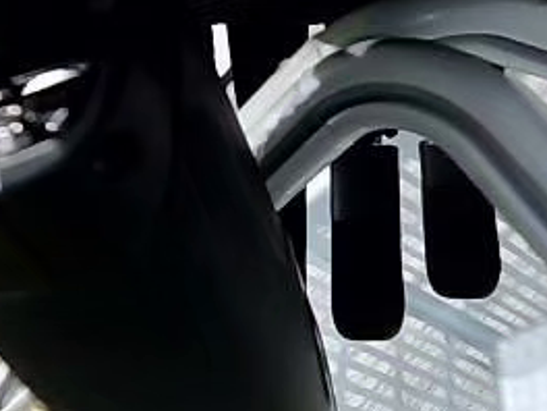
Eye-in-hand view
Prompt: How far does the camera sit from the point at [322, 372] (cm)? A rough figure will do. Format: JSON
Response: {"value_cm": 8}

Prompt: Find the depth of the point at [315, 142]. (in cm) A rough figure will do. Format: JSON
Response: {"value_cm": 8}

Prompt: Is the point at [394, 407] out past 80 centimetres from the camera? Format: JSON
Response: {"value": false}

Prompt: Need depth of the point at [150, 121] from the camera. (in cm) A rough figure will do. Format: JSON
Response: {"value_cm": 6}

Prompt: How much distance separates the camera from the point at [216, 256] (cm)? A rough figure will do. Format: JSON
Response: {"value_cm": 6}

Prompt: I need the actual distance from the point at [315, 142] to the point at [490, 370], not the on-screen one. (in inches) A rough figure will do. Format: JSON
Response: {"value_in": 17}

